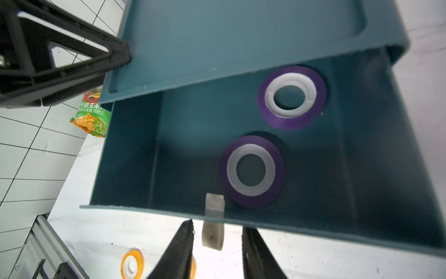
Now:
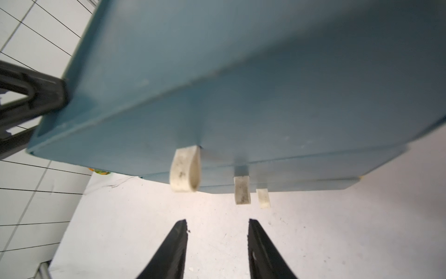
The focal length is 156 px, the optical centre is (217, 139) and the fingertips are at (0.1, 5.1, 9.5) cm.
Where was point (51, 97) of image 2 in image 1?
[121, 56]
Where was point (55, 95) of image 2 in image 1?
[124, 54]
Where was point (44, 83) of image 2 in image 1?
[117, 44]
